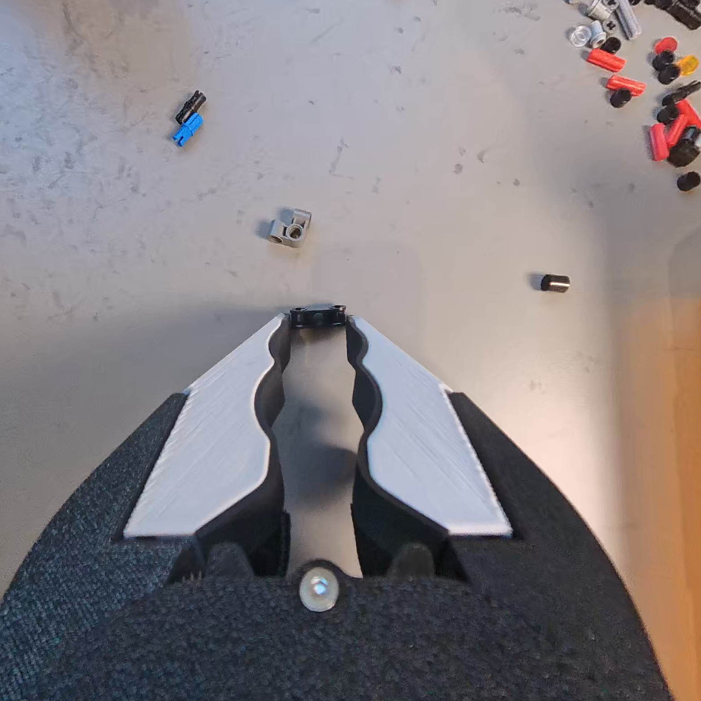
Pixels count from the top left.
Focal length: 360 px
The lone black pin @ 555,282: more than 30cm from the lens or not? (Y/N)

N

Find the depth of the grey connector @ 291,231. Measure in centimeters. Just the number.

15

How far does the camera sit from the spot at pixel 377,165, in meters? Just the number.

0.17

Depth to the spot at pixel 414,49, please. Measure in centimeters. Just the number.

17

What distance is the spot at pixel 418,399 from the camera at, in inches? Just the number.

4

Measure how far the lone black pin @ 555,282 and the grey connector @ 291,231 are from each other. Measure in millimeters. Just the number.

114

